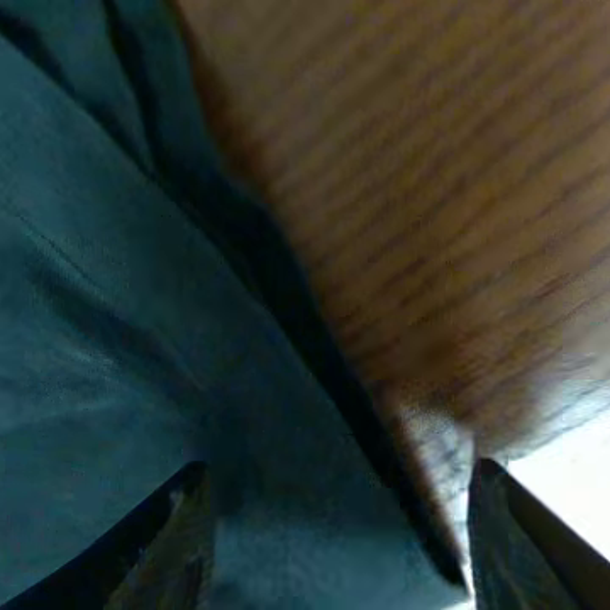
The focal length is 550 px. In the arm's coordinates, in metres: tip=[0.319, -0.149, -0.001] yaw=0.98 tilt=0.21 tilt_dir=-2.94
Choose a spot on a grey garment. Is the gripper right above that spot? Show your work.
Grey garment: pixel (49, 349)
Going straight down, the gripper lands at: (345, 480)
Offset right in the picture: about -0.055 m
Offset up in the picture: about 0.023 m
Picture right, in the arm's axes = (cos(yaw), sin(yaw)) = (cos(0.98), sin(0.98)) = (0.557, 0.830)
Picture up, in the arm's axes = (-sin(yaw), cos(yaw)) = (-0.830, 0.557)
Move = offset right * picture right + offset up * picture up = -0.055 * (0.557, 0.830) + 0.023 * (-0.830, 0.557) = (-0.050, -0.033) m
New position = tip + move = (0.319, -0.149) + (-0.050, -0.033) = (0.269, -0.182) m
Distance to move = sqrt((-0.050)^2 + (-0.033)^2) = 0.060 m
Lined up (within 0.02 m)? 0.060 >= 0.02, so no
